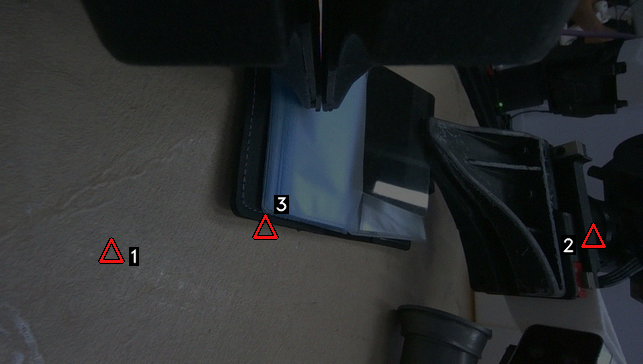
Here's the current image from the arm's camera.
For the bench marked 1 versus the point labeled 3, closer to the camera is the bench marked 1.
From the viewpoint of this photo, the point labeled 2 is 0.196 m away.
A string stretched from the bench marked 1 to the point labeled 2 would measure 0.249 m.
